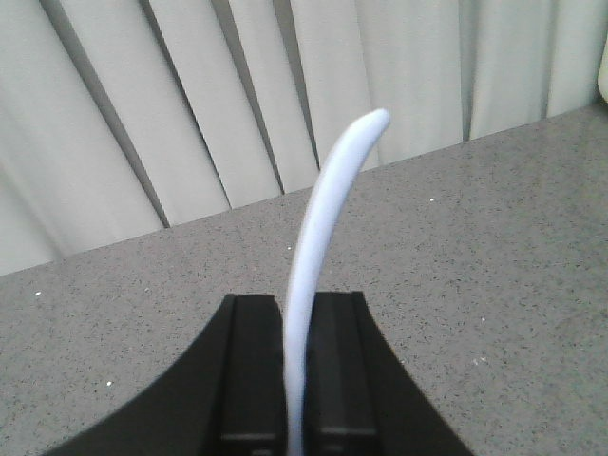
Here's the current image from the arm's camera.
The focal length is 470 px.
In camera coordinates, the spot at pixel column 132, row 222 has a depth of 68.3 centimeters.
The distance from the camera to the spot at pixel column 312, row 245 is 11.2 centimeters.
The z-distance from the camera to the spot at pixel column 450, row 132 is 69.9 centimeters.
